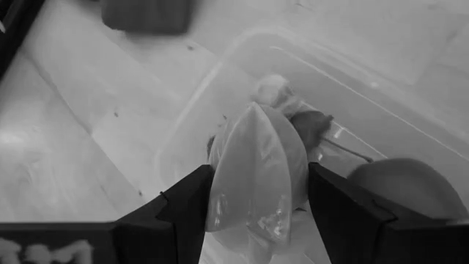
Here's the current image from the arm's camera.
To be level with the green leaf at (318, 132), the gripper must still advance five centimetres.
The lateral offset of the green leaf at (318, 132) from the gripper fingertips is four centimetres right.
